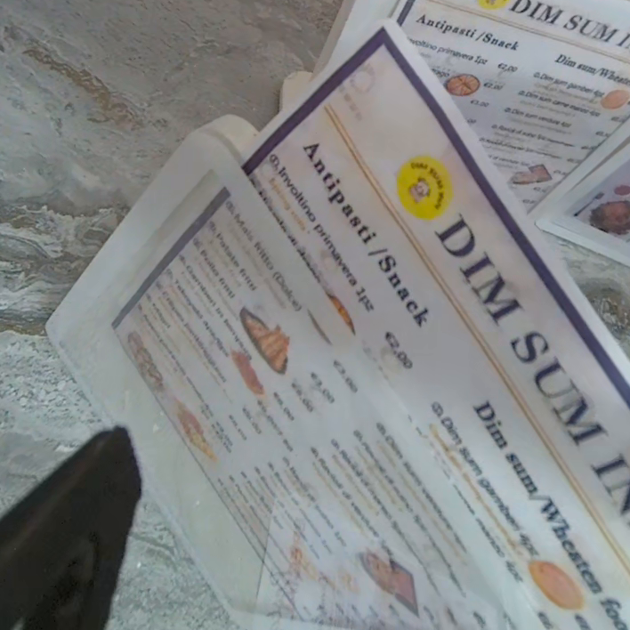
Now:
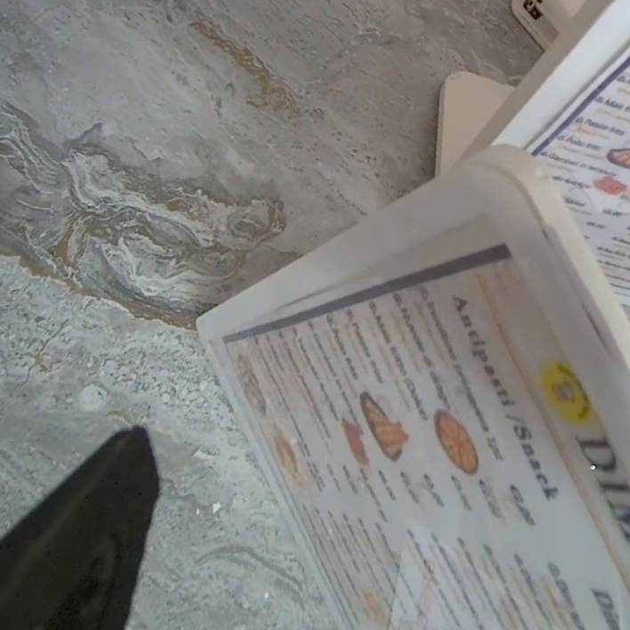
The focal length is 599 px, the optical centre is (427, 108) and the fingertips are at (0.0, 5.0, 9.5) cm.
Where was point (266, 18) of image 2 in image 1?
[102, 39]
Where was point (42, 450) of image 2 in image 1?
out of view
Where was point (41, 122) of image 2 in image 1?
out of view
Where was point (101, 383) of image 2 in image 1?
out of view
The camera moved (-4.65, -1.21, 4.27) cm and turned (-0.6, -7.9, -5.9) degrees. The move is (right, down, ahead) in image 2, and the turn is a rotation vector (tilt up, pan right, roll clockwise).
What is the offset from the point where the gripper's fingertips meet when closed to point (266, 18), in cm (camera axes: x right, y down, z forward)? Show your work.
Match in image 1: (102, 39)
Lens distortion: small
With the camera's turn undone = (102, 39) rotated by (0.6, 7.9, 5.9) degrees = (210, 10)
Shift in x = 210 - 266 = -56 px
Pixels from centre = 210 - 427 = -217 px
Depth = (focal length * move right - pixels from centre * move ahead) / shift = (599 * (-4.65) - (-217) * 4.27) / (-56) = (-2785.35 - (-926.59)) / (-56) = -1858.76 / (-56) = 33.2 cm
Right of the camera: about -8.9 cm
Down from the camera: about -4.7 cm
From the fingertips = (right, down, depth) - fingertips = (-8.9, -4.7, 33.2) - (0.0, 5.0, 9.5) = (-8.9, -9.7, 23.7) cm
Between the fingers? no
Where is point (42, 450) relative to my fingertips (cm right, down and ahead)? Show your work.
Match in image 1: out of view, so can't triangulate
Estimated depth: about 24.6 cm
Right of the camera: about -15.8 cm
Down from the camera: about 13.2 cm
From the fingertips = (right, down, depth) - fingertips = (-15.8, 13.2, 24.6) - (0.0, 5.0, 9.5) = (-15.8, 8.2, 15.1) cm
Between the fingers? no
